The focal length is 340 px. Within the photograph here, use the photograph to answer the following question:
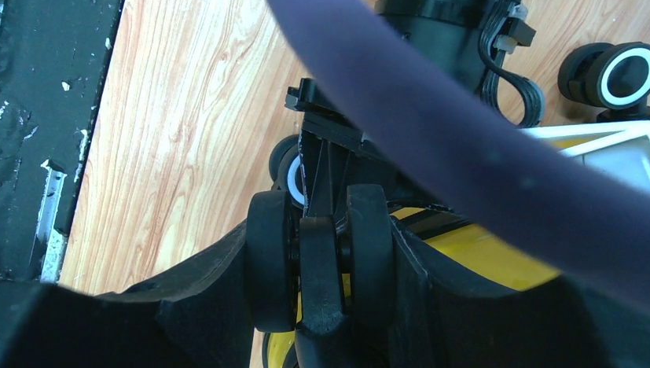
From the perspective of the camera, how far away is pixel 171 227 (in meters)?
0.288

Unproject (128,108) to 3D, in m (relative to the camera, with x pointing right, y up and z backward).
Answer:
(-0.150, 0.057, -0.254)

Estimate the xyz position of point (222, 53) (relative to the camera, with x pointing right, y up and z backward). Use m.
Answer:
(-0.079, 0.100, -0.257)

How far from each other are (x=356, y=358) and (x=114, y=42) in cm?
26.3

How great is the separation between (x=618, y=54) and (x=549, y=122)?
0.248 ft

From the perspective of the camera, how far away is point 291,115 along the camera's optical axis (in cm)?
28.2

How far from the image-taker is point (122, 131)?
0.258 metres

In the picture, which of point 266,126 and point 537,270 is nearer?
point 537,270

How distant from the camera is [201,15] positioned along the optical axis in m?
0.247

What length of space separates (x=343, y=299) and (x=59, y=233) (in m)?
0.272

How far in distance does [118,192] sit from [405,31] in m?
0.251

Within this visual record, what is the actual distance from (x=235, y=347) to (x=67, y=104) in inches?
9.47

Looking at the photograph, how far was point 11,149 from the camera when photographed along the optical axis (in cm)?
24.2

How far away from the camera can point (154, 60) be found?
0.249 metres

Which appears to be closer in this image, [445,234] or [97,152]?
[445,234]

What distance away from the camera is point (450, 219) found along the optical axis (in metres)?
0.195

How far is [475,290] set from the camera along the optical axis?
70mm

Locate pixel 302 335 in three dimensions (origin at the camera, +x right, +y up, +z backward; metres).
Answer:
(-0.007, -0.049, -0.109)

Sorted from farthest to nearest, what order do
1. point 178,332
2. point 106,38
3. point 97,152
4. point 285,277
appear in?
1. point 97,152
2. point 106,38
3. point 285,277
4. point 178,332

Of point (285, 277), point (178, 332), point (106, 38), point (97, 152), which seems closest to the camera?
point (178, 332)

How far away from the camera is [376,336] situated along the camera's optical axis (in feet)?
0.367

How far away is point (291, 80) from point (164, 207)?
15.0 centimetres

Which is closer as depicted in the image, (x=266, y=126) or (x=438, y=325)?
(x=438, y=325)
